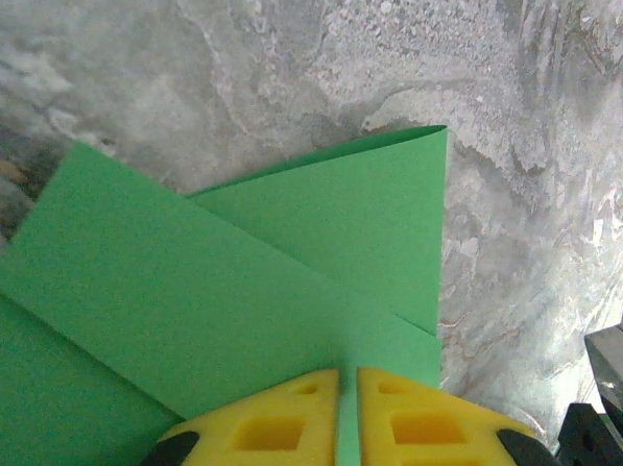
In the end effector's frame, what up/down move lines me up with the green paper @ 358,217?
up 1.5 inches

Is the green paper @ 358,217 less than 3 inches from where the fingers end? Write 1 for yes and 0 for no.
1

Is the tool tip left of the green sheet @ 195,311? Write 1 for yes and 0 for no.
0

